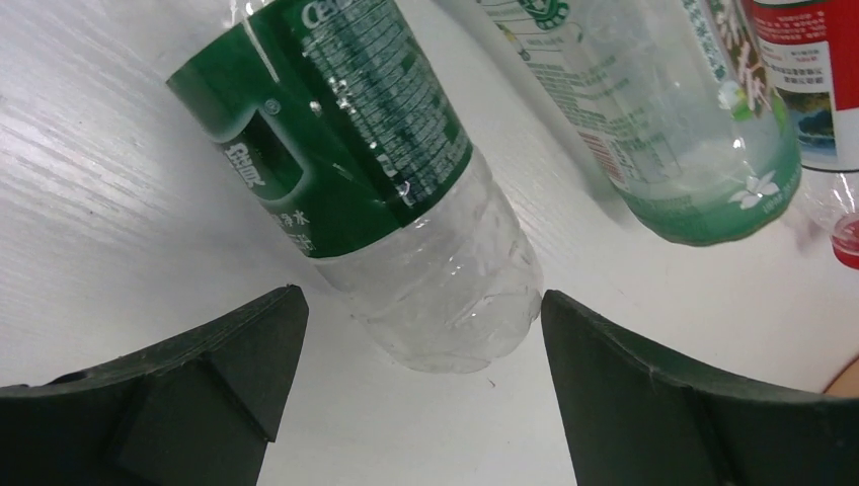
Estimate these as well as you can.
Prompt: A vertical partition drawn in the image halfway between the red-labelled bottle at (811, 71) and the pale green bottle at (659, 122) splits the picture in two. Which part holds the pale green bottle at (659, 122): left or right?
Response: left

Prompt: Is nudging the red-labelled bottle at (811, 71) to the right in the camera frame the way to close the gap between it and the gripper?
Response: no

Prompt: To swap the dark green label at (345, 133) and the pale green bottle at (659, 122), which way should someone at the camera slide the pale green bottle at (659, 122), left or right?
Response: left

Prompt: If the camera fired its flash, would the dark green label at (345, 133) catch more of that light than the red-labelled bottle at (811, 71)?
Response: yes

